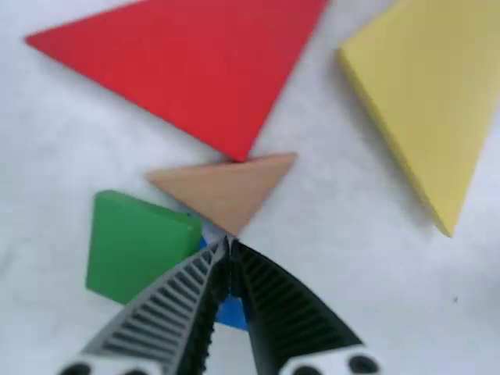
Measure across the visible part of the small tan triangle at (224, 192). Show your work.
True size ~ 2.4 cm
Opposite edges: (220, 163), (230, 234)
Size in pixels = sqrt((230 - 220)**2 + (234 - 163)**2) = 72 px
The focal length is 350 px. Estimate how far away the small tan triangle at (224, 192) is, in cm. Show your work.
Distance from the camera = focal length * true size / size in pixels = 350 * 2.4 / 72 = 11.7 cm
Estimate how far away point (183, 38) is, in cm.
10.5
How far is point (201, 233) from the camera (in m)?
0.123
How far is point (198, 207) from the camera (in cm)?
11.7
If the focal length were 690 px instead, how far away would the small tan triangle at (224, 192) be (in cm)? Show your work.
Distance from the camera = focal length * true size / size in pixels = 690 * 2.4 / 72 = 23.0 cm
